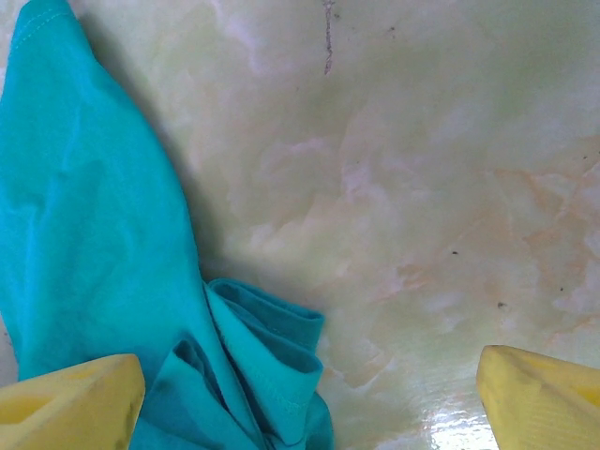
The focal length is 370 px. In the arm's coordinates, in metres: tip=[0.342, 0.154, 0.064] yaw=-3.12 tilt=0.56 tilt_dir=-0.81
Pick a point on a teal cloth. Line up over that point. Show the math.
Teal cloth: at (100, 280)
Spot straight below the gripper: (359, 316)
Gap right in the picture ≈ -0.122 m
Gap up in the picture ≈ 0.011 m
Picture right, in the arm's axes = (cos(yaw), sin(yaw)) = (cos(-3.12), sin(-3.12)) = (-1.000, -0.022)
Picture up, in the arm's axes = (-sin(yaw), cos(yaw)) = (0.022, -1.000)
Move = gap right × picture right + gap up × picture up = -0.122 × (-1.000, -0.022) + 0.011 × (0.022, -1.000) = (0.122, -0.008) m
New position = tip + move = (0.342, 0.154) + (0.122, -0.008) = (0.464, 0.146) m
Length of the move = √(0.122² + (-0.008)²) = 0.122 m
Lined up before moving (within 0.02 m)? 0.122 ≥ 0.02, so no
